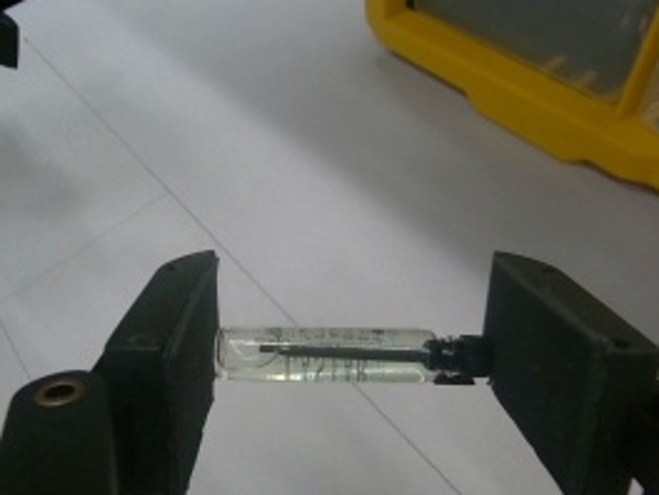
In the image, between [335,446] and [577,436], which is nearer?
[577,436]

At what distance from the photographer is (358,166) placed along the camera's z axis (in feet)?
0.828

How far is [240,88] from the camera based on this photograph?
296 mm

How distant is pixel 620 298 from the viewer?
19.9 cm

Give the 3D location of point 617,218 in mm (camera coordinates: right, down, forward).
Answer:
(113, -11, 219)

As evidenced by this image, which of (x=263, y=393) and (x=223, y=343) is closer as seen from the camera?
(x=223, y=343)

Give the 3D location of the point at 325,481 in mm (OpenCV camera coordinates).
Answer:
(-1, 76, 173)

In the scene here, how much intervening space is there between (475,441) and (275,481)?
0.218 feet

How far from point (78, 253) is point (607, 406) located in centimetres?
22.6

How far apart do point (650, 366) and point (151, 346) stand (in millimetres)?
62

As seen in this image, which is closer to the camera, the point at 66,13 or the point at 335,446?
the point at 335,446

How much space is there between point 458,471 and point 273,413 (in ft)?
0.210

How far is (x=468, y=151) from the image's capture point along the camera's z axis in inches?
9.84

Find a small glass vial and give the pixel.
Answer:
[325, 351]

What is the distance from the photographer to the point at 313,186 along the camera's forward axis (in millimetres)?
249

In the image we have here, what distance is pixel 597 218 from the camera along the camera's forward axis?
0.220 metres

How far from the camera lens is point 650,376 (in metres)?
0.069

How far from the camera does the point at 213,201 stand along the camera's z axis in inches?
9.83
